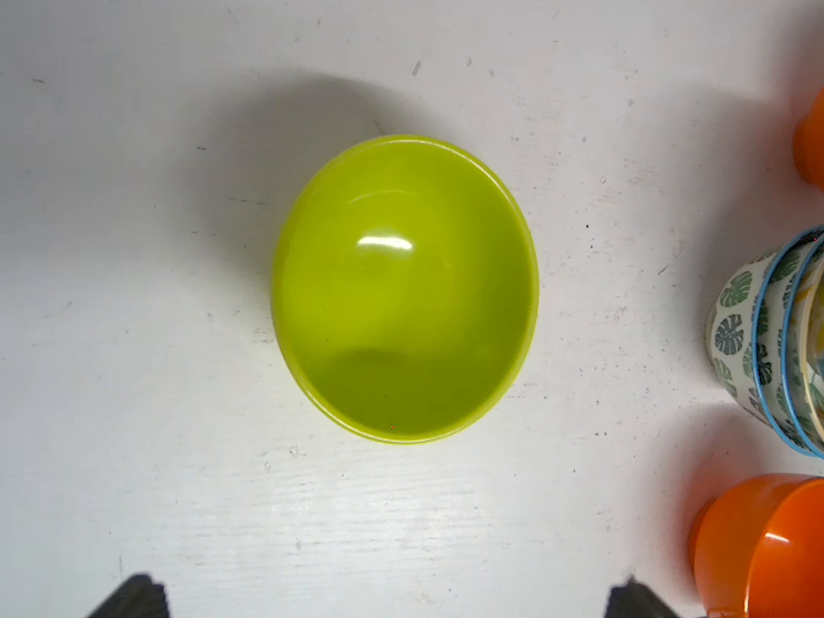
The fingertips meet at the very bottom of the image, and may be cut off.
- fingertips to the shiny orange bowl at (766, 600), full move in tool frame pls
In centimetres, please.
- 23.5 cm right, 21.8 cm down, 15.5 cm forward.
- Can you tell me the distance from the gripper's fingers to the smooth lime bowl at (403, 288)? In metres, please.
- 0.166 m.
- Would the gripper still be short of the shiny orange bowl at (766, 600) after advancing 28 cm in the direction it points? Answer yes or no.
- No.
